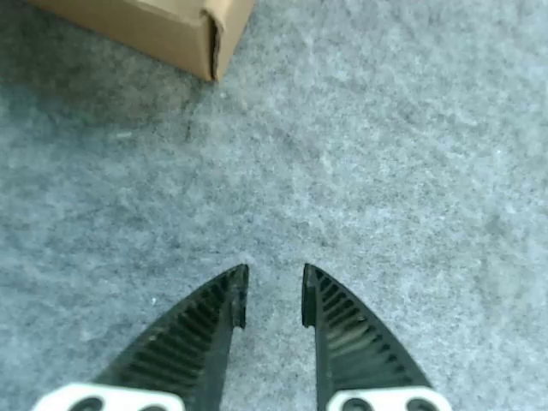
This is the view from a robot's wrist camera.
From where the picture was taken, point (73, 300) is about twelve centimetres away.
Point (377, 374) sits eight centimetres from the camera.
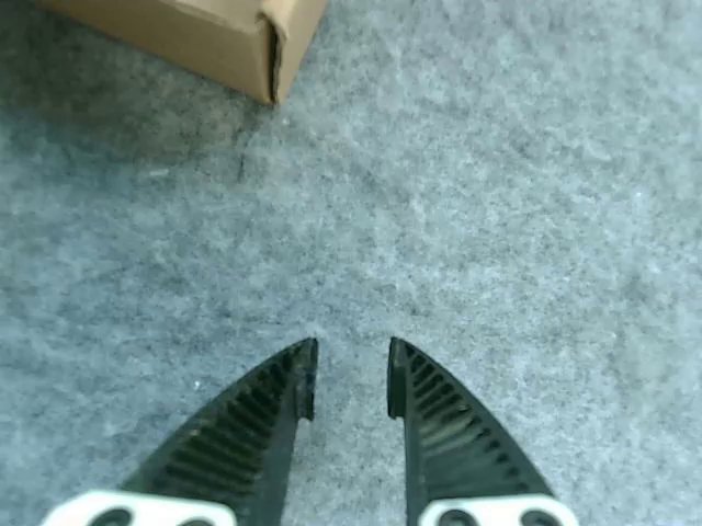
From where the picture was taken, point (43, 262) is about twelve centimetres away.
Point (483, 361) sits fourteen centimetres from the camera.
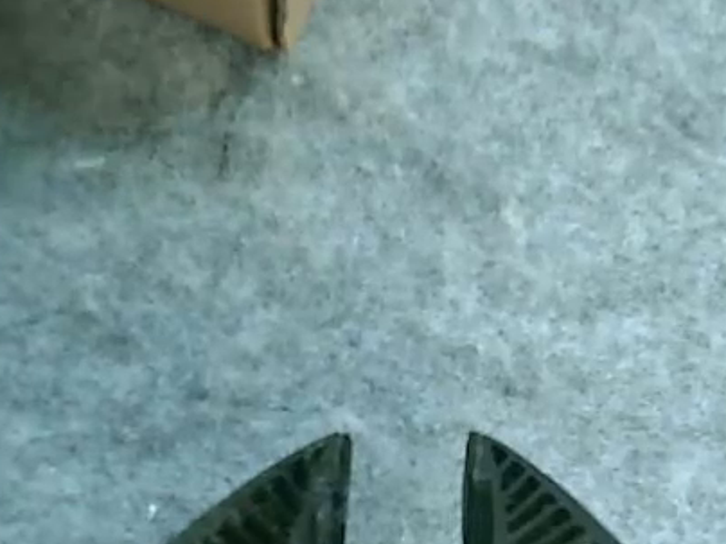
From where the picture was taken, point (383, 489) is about thirteen centimetres away.
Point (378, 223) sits fourteen centimetres from the camera.
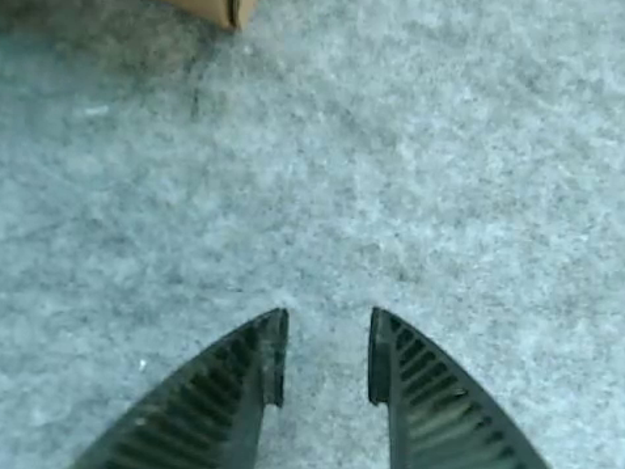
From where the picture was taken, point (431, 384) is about ten centimetres away.
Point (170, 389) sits ten centimetres from the camera.
